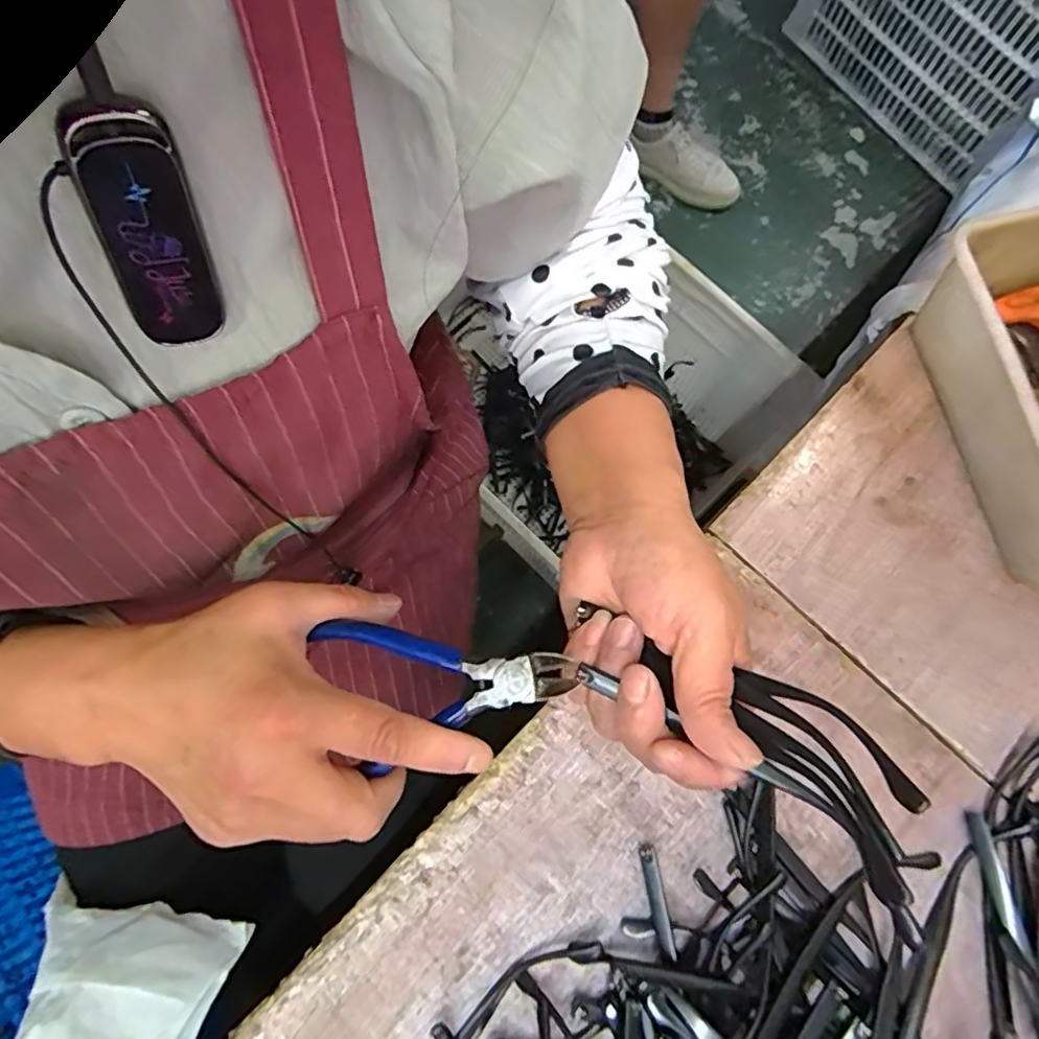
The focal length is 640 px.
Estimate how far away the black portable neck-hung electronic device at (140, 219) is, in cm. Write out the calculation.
Endpoints: (87, 96), (185, 343)
Real size ≈ 7.4 cm
Size in the image = √((185 - 87)² + (343 - 96)²) = 266 px
Depth = focal length × real size / size in the image = 640 × 7.4 / 266 = 17.8 cm
